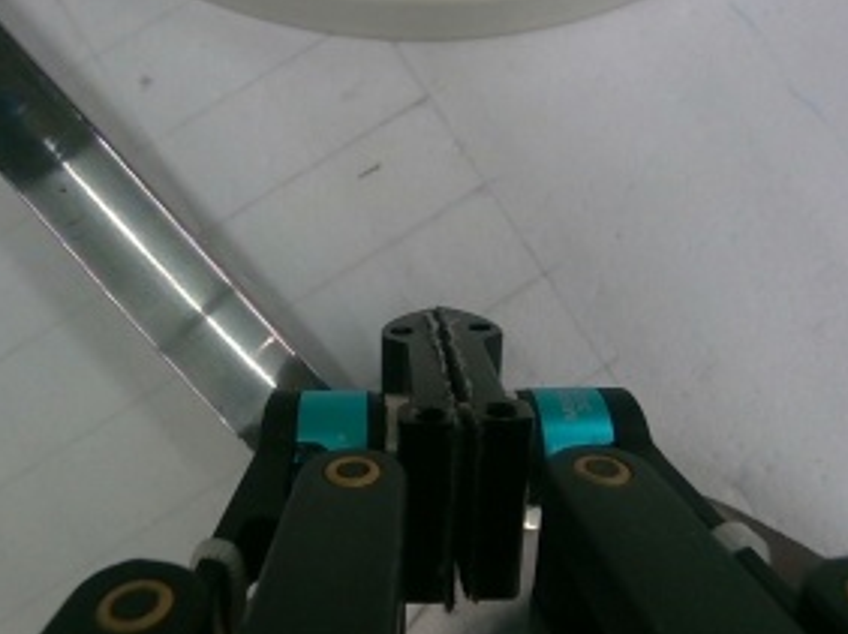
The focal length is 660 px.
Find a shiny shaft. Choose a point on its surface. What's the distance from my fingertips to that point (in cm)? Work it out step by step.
Where the fingertips would meet: pixel (418, 379), depth: about 11.2 cm
Shiny shaft: pixel (19, 118), depth: about 11.5 cm
Ahead = object depth - fingertip depth = 11.5 - 11.2 = 0.3 cm
Right of the fingertips: about -7.0 cm
Down from the fingertips: about -4.6 cm
Distance = sqrt(ahead^2 + right^2 + down^2) = sqrt(0.3^2 + (-7.0)^2 + (-4.6)^2) = 8.4 cm
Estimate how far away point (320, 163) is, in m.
0.119
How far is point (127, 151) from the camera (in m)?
0.119
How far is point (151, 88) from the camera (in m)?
0.120
